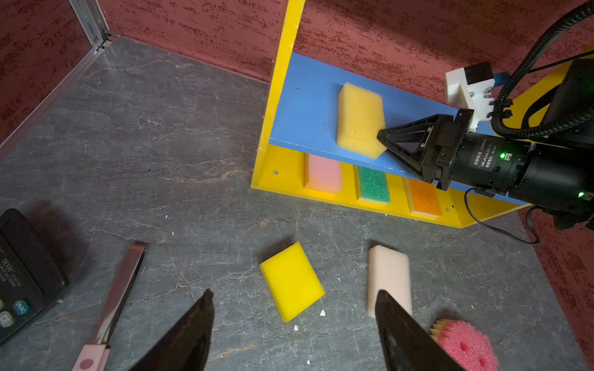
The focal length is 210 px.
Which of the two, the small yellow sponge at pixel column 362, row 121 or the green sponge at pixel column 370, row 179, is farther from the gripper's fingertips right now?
The green sponge.

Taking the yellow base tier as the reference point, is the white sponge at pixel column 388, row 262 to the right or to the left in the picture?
Right.

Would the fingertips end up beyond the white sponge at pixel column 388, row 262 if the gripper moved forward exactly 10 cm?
No.

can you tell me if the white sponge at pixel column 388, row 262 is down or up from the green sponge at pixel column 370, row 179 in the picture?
Down.

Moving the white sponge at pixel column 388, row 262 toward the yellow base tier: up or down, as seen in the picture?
Up.

